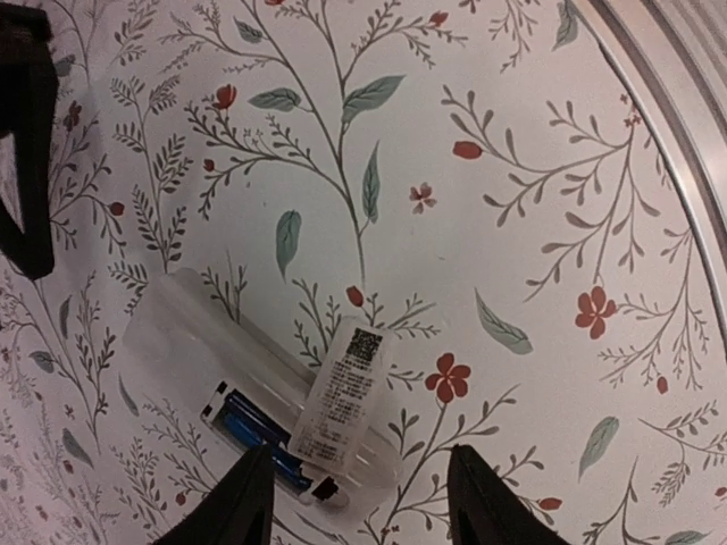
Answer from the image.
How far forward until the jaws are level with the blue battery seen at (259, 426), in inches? 1.4 in
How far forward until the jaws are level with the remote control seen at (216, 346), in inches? 2.0 in
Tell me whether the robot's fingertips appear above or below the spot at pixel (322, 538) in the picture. above
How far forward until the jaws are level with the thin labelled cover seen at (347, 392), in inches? 1.6 in
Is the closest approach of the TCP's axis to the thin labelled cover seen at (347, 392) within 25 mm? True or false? true
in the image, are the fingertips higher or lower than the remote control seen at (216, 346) lower
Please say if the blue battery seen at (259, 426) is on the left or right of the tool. left
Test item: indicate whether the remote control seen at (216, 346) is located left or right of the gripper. left
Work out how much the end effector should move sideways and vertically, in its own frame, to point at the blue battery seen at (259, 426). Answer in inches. left: 1.5 in, down: 1.0 in
